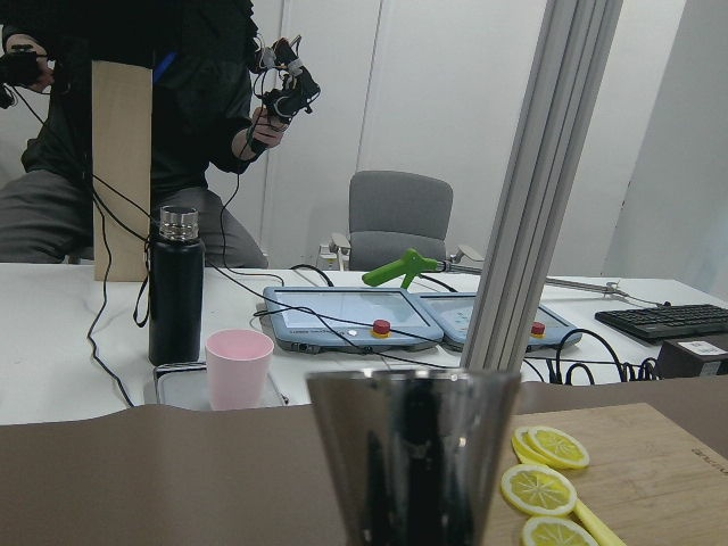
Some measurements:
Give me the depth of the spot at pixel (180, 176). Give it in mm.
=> 1368mm.
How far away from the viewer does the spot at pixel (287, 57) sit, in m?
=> 1.004m.
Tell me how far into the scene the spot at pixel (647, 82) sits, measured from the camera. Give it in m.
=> The spot at pixel (647, 82) sits about 2.154m away.
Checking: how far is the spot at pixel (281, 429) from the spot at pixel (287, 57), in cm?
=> The distance is about 75.9cm.
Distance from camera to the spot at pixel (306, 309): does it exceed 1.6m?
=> Nope
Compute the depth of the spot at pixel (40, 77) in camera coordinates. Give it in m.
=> Estimated at 1.158m.
